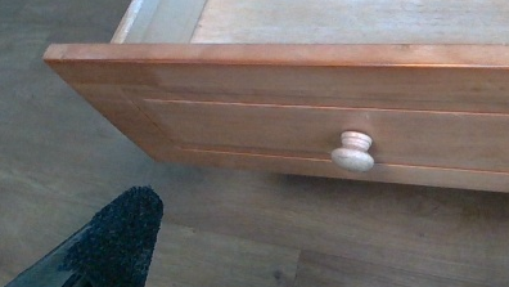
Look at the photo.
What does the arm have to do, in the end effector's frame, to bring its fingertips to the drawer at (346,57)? 1.1 cm to the right, 4.5 cm down, 15.2 cm forward
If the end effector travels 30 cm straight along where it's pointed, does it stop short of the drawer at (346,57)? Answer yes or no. no
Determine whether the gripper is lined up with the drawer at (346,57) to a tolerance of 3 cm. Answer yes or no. no
